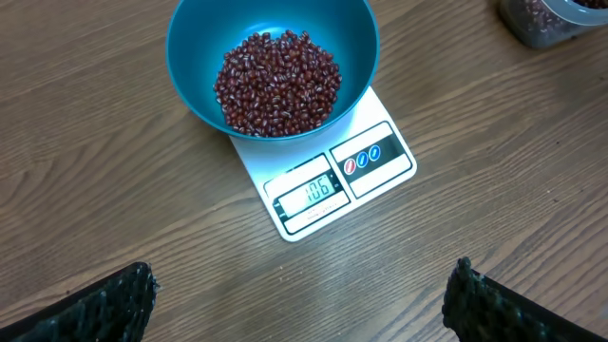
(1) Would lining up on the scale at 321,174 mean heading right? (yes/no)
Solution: yes
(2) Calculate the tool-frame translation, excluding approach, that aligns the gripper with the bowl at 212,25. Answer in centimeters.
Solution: Move 8.5 centimeters left and 6.9 centimeters up.
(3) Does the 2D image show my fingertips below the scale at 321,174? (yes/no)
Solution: Yes.
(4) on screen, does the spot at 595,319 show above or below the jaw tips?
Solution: In the image, the spot at 595,319 is below the jaw tips.
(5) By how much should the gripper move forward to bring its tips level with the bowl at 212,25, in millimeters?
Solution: Estimated 241 millimeters.
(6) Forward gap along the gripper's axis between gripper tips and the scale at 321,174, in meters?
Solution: About 0.199 meters.
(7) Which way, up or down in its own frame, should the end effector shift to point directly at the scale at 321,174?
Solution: Move down.
